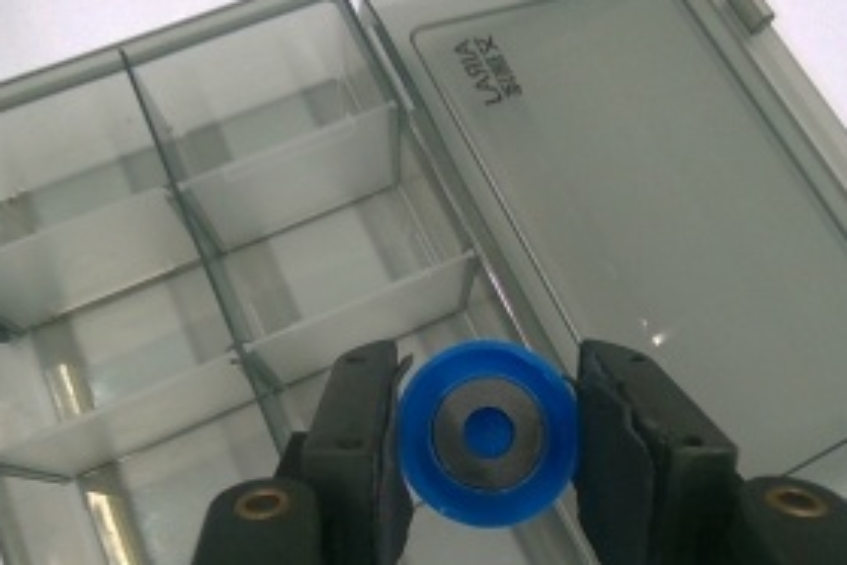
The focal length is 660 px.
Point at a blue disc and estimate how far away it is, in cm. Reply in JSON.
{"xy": [487, 432], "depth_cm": 9.2}
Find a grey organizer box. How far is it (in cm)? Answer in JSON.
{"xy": [544, 168], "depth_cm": 21.7}
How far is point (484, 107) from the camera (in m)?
0.219
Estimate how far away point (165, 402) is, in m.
0.165
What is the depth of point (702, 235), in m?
0.214
